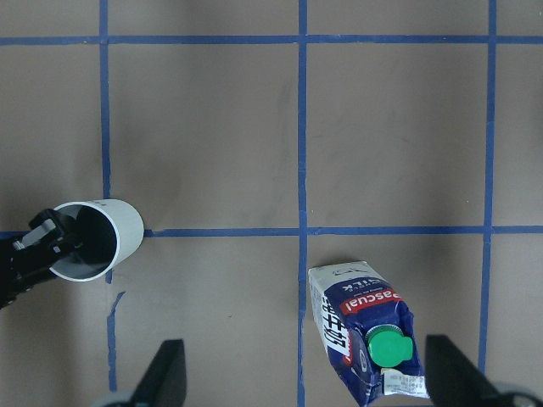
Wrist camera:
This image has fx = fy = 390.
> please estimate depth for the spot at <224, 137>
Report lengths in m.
Roughly 0.49m.
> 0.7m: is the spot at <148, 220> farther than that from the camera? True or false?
false
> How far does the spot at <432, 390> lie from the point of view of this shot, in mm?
About 140mm from the camera.
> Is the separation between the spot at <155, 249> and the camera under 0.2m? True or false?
false
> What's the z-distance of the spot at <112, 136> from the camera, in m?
I'd estimate 0.49m.
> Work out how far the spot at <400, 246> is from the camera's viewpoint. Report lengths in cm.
Close to 51cm.
